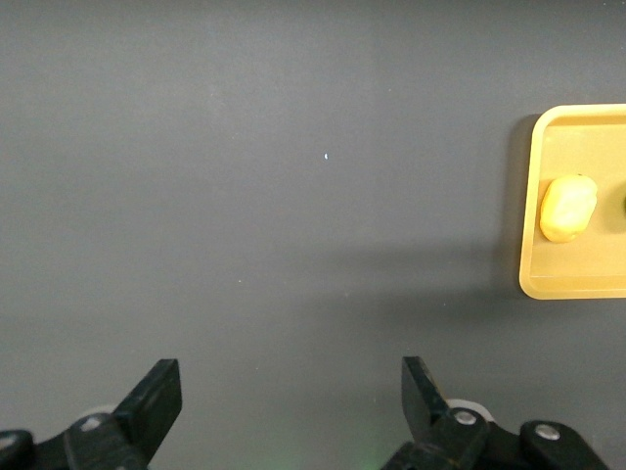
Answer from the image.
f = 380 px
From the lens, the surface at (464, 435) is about 9.8 cm away.
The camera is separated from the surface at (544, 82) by 50.4 cm.
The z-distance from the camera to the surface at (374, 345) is 59.0 cm.
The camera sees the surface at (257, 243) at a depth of 55.7 cm.
